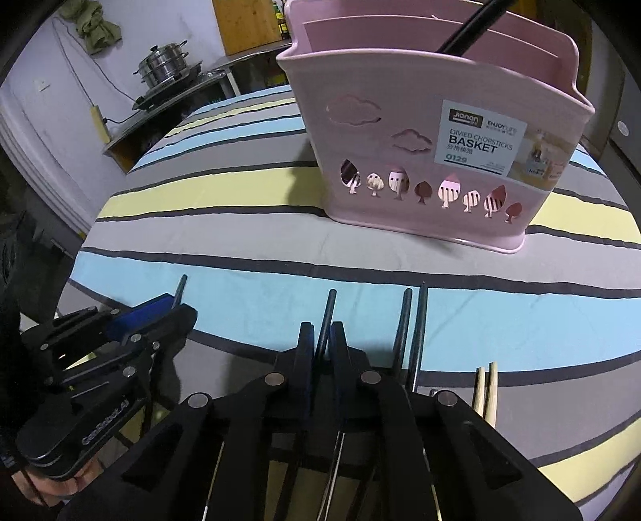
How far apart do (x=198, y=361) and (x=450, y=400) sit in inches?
5.23

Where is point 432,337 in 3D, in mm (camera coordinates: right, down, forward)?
(56, 34, 109)

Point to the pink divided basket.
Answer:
[421, 160]

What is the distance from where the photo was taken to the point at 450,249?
0.131 metres

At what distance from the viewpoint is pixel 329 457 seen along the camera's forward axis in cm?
9.2

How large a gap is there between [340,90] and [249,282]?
0.117 meters

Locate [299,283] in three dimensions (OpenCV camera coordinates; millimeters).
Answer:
(-11, 8, 139)

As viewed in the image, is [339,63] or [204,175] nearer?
[339,63]

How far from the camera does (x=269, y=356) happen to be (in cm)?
12.2

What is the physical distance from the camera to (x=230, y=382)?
11.9cm

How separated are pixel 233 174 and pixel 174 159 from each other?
14.4cm

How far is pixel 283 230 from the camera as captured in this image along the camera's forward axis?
0.163 meters

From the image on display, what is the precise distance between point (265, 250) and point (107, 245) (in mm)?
231

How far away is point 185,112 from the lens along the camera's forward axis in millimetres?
895

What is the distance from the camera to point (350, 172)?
0.450 ft

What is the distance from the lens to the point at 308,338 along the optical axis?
103 millimetres

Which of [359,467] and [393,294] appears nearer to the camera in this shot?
[359,467]

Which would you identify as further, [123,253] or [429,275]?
[123,253]
